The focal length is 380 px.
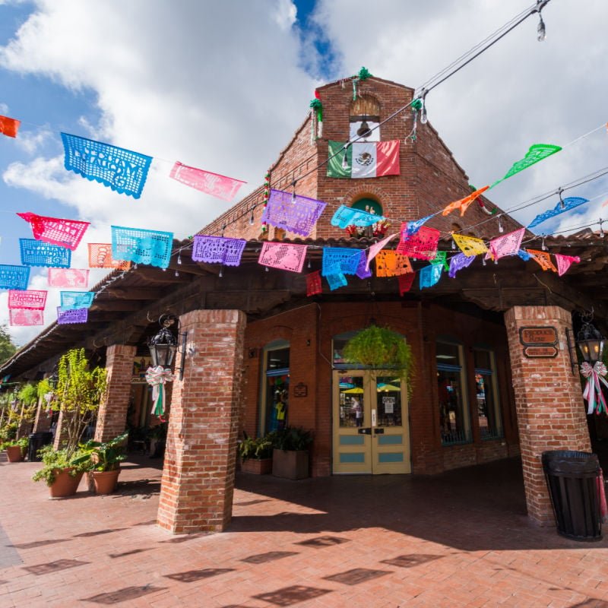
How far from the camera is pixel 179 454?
5074 mm

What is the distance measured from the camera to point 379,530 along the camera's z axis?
4938 mm

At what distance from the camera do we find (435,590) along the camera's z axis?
11.1 ft

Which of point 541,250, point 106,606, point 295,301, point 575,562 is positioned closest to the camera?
point 106,606

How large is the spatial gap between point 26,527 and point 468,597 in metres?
5.52

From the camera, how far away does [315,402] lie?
338 inches

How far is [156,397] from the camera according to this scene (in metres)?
5.68

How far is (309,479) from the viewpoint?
8055mm

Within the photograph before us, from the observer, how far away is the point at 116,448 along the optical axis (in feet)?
24.1

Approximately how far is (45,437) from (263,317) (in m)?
8.74

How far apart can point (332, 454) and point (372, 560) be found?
447 cm

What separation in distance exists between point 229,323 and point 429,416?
545 centimetres

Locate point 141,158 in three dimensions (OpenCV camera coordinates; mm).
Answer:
(-1823, -1636, 4270)

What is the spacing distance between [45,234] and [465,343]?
369 inches

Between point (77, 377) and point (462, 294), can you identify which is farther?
point (77, 377)

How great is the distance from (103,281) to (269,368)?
5.01 meters

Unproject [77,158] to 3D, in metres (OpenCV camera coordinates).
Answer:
(-2.44, -1.57, 4.10)

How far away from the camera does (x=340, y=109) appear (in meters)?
10.4

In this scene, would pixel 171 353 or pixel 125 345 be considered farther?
pixel 125 345

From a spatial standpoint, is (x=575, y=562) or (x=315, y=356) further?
(x=315, y=356)

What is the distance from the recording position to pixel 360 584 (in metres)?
3.50

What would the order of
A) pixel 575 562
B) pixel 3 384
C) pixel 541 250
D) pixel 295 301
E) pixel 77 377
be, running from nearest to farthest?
pixel 575 562 → pixel 541 250 → pixel 77 377 → pixel 295 301 → pixel 3 384

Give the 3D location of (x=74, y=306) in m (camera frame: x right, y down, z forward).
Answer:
(-4.09, 0.05, 6.79)
